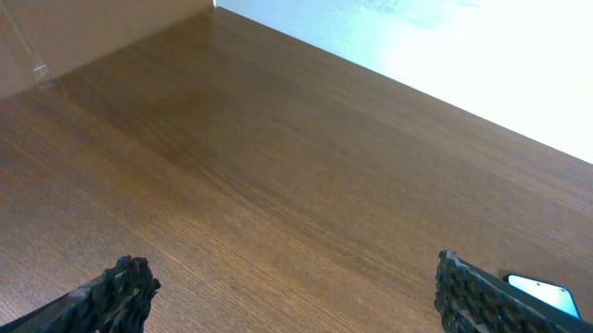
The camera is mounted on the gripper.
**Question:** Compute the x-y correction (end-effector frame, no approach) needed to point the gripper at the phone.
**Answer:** The in-plane displacement between the gripper axis and the phone amounts to 11.7 inches right and 8.4 inches down.

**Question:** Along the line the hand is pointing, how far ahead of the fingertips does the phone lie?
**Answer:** Along where the gripper points, the separation between its tips and the phone is 7.0 inches.

